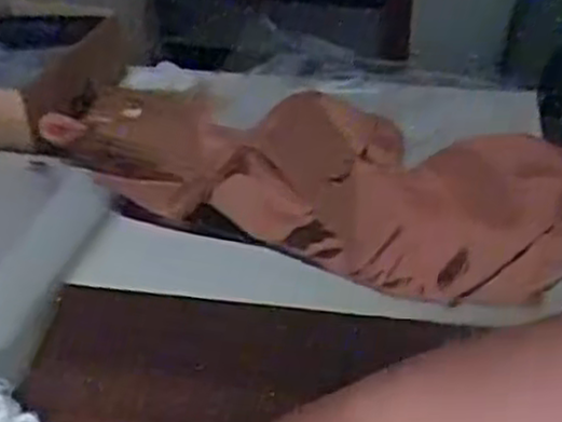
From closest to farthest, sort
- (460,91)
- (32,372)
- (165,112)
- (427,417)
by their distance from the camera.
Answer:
(427,417), (32,372), (165,112), (460,91)

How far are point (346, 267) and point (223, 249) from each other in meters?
0.095

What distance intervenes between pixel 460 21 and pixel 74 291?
45.1 cm

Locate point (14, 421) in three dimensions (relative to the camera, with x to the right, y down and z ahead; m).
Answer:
(-0.156, 0.123, 0.484)

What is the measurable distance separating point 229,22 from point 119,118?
0.507ft

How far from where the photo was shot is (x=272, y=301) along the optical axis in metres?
0.584

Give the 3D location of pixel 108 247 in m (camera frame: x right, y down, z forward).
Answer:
(-0.130, 0.028, 0.620)

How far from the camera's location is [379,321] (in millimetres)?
569

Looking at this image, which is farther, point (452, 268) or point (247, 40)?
point (247, 40)

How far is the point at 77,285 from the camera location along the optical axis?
0.596 metres

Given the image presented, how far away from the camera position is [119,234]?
0.635m

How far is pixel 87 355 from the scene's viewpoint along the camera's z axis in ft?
1.710

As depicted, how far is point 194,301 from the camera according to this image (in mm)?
590

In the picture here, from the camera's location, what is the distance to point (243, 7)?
2.553 feet

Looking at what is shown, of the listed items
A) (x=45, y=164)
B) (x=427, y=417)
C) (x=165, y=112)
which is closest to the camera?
(x=427, y=417)

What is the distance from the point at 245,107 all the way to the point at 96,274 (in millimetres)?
316

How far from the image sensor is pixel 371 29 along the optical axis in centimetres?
81.4

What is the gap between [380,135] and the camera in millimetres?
752

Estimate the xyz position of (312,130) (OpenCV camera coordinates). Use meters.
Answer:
(0.029, -0.074, 0.745)

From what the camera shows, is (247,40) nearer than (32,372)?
No

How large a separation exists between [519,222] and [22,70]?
50.1 centimetres

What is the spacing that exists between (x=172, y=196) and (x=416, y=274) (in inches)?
8.91
